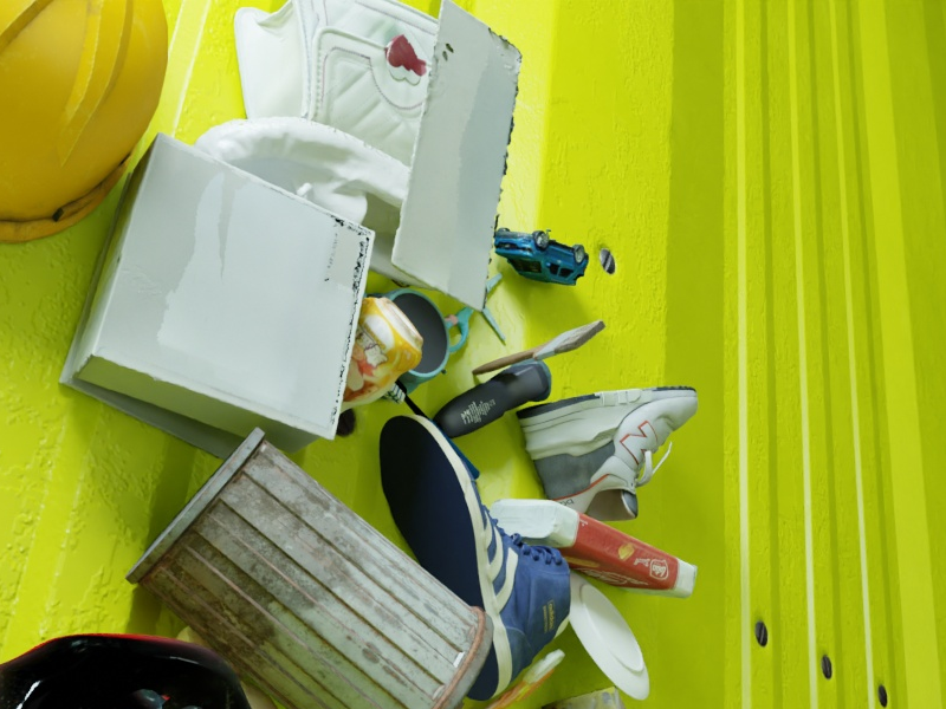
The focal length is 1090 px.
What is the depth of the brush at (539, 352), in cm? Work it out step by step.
Edges: (474, 375), (605, 324)
Actual size parallel to the image plane ~ 12.0 cm
Size in pixels = sqrt((605 - 474)**2 + (375 - 324)**2) = 141 px
Distance from the camera = focal length * actual size / size in pixels = 1090 * 12.0 / 141 = 92.8 cm
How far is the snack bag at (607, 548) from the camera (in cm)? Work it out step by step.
Edges: (493, 503), (692, 594)
Actual size parallel to the image plane ~ 20.1 cm
Size in pixels = sqrt((692 - 493)**2 + (594 - 503)**2) = 219 px
Distance from the camera = focal length * actual size / size in pixels = 1090 * 20.1 / 219 = 100.0 cm
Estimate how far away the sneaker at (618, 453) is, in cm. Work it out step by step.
Edges: (516, 415), (694, 415)
Actual size parallel to the image plane ~ 17.3 cm
Size in pixels = 694 - 516 = 178 px
Distance from the camera = focal length * actual size / size in pixels = 1090 * 17.3 / 178 = 105.9 cm
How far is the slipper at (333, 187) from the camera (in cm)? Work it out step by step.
Edges: (220, 124), (481, 305)
Actual size parallel to the image plane ~ 24.1 cm
Size in pixels = sqrt((481 - 220)**2 + (305 - 124)**2) = 318 px
Distance from the camera = focal length * actual size / size in pixels = 1090 * 24.1 / 318 = 82.6 cm
